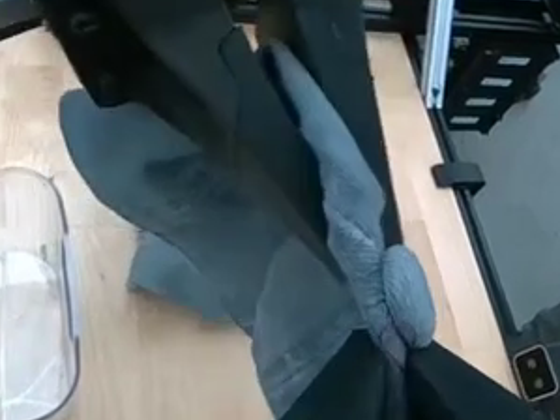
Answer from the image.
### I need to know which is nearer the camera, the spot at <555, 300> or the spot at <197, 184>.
the spot at <197, 184>

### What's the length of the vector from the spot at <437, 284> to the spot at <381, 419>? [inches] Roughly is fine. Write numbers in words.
twenty inches

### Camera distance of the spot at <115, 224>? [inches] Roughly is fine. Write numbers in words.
twenty-one inches

